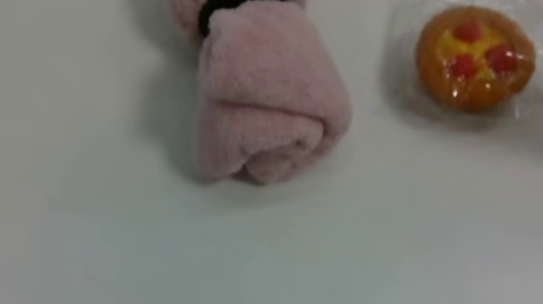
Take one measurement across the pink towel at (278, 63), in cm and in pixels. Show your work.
Physical span: about 7.3 cm
Endpoints: (199, 79), (327, 54)
Apparent span = sqrt((327 - 199)^2 + (79 - 54)^2) = 130 px
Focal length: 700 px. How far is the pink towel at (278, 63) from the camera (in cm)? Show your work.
Distance = focal length * physical span / apparent span = 700 * 7.3 / 130 = 39.3 cm
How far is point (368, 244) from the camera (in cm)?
41.0
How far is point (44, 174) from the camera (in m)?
0.445
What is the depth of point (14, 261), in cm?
41.9
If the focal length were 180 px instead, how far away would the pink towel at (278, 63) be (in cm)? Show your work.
Distance = focal length * physical span / apparent span = 180 * 7.3 / 130 = 10.1 cm
